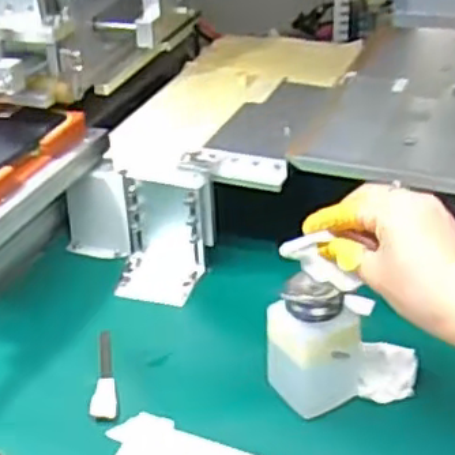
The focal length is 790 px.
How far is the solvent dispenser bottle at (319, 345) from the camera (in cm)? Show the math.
Edge pixels: (303, 271), (303, 418)
Real span across the line of sight ≈ 10.9 cm
Span in the image = 418 - 271 = 147 px
Depth = focal length · real span / span in the image = 790 · 10.9 / 147 = 58.6 cm
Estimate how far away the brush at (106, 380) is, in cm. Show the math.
Edge pixels: (108, 331), (103, 420)
Real span across the line of sight ≈ 7.5 cm
Span in the image = √((108 - 103)² + (420 - 331)²) = 89 px
Depth = focal length · real span / span in the image = 790 · 7.5 / 89 = 66.6 cm
